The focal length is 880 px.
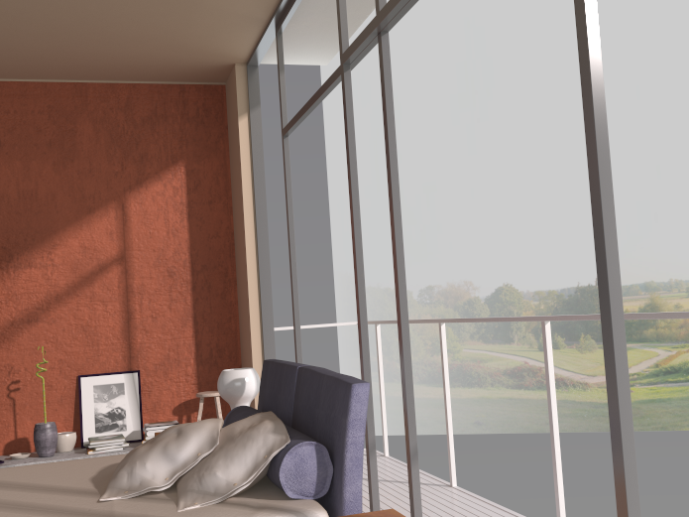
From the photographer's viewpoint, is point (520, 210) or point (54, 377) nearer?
point (54, 377)

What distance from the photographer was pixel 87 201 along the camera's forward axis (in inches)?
281

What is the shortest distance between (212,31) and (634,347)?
709 inches

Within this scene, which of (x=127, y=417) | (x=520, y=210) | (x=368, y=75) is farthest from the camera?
(x=368, y=75)

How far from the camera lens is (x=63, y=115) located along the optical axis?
281 inches

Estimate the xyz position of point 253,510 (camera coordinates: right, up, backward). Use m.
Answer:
(-0.28, -0.79, -2.79)

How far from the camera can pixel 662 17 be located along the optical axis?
21.6 m

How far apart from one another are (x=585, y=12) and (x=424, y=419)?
22.5 meters

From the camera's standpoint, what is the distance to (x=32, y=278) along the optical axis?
698 centimetres

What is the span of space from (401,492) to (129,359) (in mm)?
2841

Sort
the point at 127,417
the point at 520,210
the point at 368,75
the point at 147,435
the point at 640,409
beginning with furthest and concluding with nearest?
the point at 368,75 > the point at 520,210 > the point at 640,409 > the point at 127,417 > the point at 147,435

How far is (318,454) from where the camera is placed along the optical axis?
292cm

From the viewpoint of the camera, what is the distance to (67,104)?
7.15 meters

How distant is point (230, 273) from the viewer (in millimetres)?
7377

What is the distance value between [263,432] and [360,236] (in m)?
1.40

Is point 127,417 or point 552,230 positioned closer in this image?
point 127,417

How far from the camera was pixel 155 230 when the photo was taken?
725 centimetres

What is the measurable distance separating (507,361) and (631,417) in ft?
70.3

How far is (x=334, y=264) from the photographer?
2525cm

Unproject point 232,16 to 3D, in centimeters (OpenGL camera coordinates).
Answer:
(-74, 159, -585)

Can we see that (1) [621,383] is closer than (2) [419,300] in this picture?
Yes

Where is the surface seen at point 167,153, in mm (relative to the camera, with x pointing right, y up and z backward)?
(-1449, 862, -7320)

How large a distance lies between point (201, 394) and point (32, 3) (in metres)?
3.09
